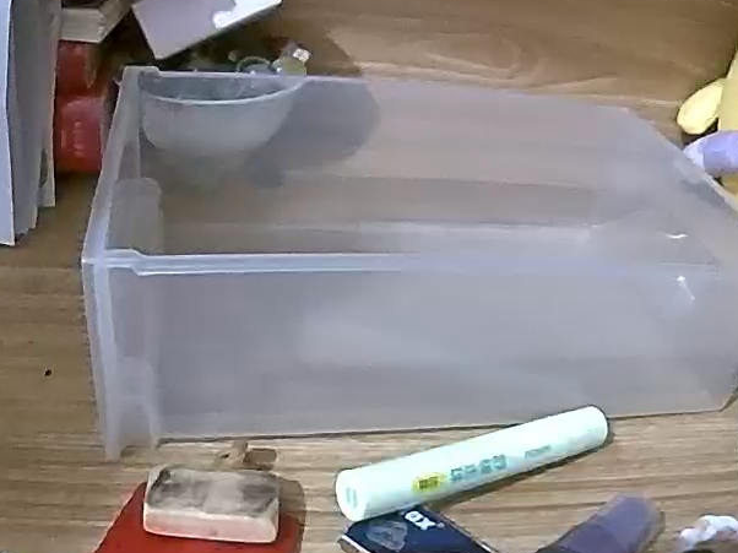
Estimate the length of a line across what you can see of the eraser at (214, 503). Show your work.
Actual size ≈ 4.2 cm
Endpoints: (142, 498), (283, 509)
Size in pixels = √((283 - 142)² + (509 - 498)²) = 141 px
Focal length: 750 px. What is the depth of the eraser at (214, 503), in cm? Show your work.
Distance from the camera = focal length · actual size / size in pixels = 750 · 4.2 / 141 = 22.3 cm
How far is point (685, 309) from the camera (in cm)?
24.9
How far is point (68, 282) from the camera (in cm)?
31.4
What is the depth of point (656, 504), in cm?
25.1
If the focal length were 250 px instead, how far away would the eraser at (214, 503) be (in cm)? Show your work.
Distance from the camera = focal length · actual size / size in pixels = 250 · 4.2 / 141 = 7.4 cm
